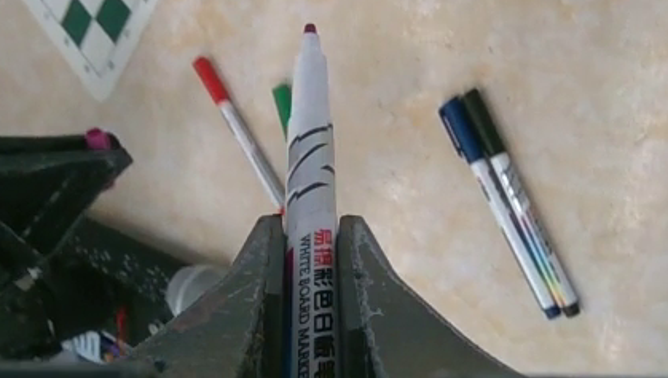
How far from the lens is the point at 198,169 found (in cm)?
56.0

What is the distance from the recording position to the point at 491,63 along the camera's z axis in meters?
0.401

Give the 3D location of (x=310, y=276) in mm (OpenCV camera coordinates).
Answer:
(-4, 13, 103)

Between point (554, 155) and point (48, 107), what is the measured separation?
490 mm

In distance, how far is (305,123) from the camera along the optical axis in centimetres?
14.6

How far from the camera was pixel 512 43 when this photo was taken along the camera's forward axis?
392 millimetres

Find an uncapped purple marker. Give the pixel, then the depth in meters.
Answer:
[311,141], 0.143 meters

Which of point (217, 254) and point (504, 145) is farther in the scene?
point (217, 254)

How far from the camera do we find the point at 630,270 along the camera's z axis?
1.246 feet

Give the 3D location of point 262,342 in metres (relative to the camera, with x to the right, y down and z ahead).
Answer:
(-0.008, 0.017, 0.080)

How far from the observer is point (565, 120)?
15.10 inches

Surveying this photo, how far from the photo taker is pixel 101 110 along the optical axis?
2.030 feet

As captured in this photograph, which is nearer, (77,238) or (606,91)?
(606,91)

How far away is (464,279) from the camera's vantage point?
439mm

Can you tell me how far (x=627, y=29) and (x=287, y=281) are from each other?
31.6cm

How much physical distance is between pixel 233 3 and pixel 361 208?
18.0 centimetres

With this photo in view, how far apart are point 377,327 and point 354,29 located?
385mm

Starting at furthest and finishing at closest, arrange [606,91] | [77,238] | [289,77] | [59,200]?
[77,238], [289,77], [59,200], [606,91]
